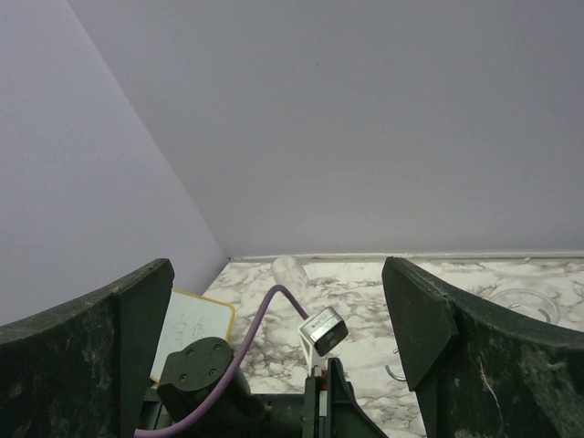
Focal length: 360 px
- estimated depth of the surface at (267,378): 74.3 centimeters
- the surface at (396,400) z-depth: 60.5 centimeters
- farther from lens, the surface at (515,94) or the surface at (92,308): The surface at (515,94)
- depth at the surface at (110,328): 9.7 centimeters
- the surface at (260,87) farther than the surface at (501,120) by: 15.9 centimeters
